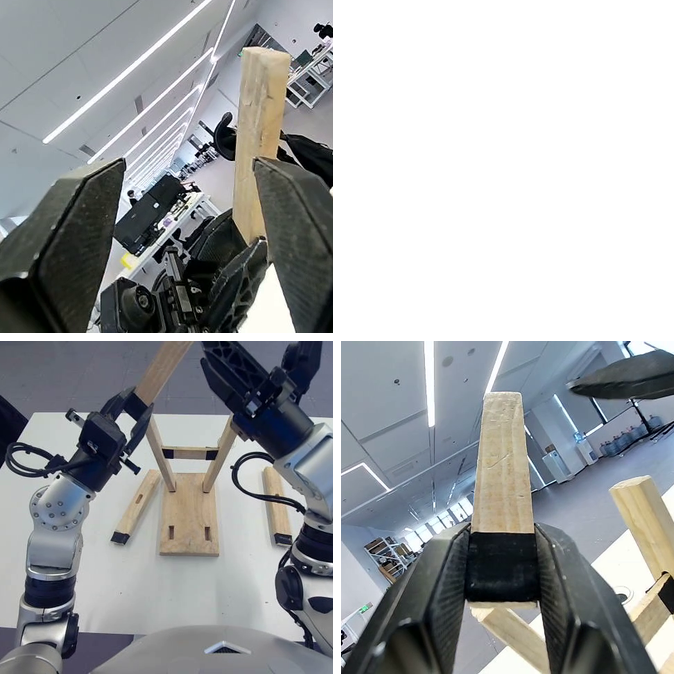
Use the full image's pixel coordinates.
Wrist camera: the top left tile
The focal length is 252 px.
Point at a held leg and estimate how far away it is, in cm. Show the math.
Position in the image: (259, 134)
Opposite edges: (241, 235), (267, 49)
Size in the image = sqrt((267 - 241)^2 + (235 - 49)^2) = 188 px
Actual size ≈ 9.9 cm
Distance = focal length * actual size / size in the image = 252 * 9.9 / 188 = 13.3 cm
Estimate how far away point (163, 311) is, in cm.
17.8
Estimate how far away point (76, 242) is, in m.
0.068
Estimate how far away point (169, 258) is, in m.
0.222
